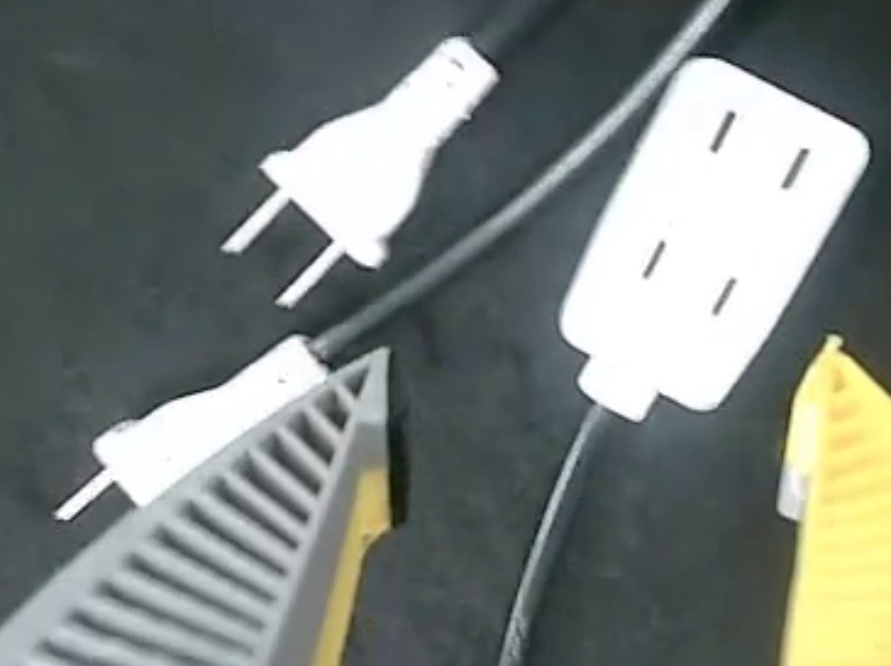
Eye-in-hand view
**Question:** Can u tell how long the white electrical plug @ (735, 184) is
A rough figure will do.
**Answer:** 5 cm

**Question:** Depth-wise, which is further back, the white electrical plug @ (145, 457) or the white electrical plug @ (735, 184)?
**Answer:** the white electrical plug @ (145, 457)

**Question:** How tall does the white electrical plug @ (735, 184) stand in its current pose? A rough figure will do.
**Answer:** 2 cm

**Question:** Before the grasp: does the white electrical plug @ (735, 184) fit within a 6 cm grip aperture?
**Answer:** yes

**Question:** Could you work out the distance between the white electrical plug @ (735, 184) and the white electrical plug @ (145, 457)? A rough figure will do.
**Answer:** 11 cm

